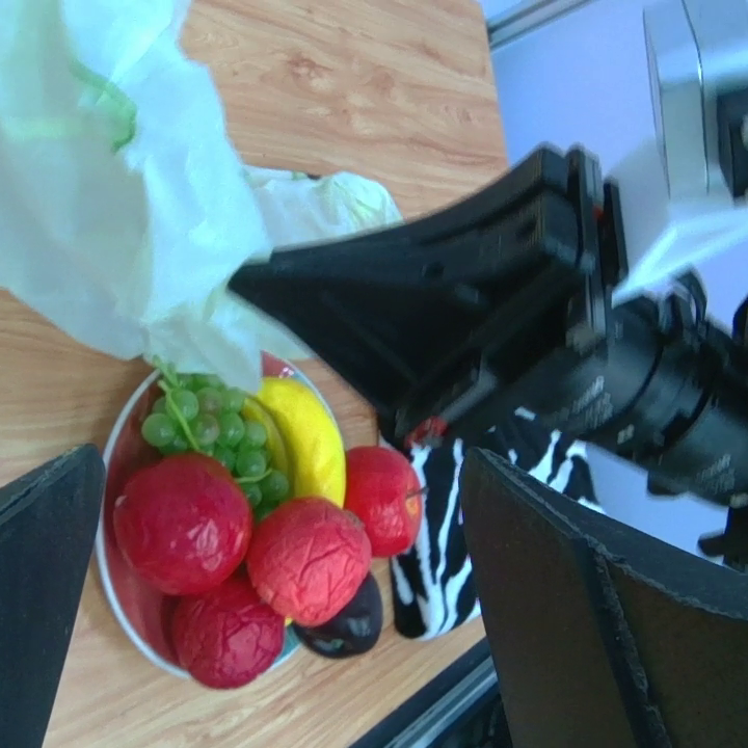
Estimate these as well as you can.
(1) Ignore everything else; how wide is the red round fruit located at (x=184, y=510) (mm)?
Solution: 69 mm
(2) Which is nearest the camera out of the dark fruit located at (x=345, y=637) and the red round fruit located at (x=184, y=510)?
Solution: The red round fruit
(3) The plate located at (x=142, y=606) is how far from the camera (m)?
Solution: 0.386 m
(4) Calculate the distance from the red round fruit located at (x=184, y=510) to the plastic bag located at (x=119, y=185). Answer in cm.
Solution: 18.5 cm
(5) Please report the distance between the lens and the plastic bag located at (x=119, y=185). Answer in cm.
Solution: 21.4 cm
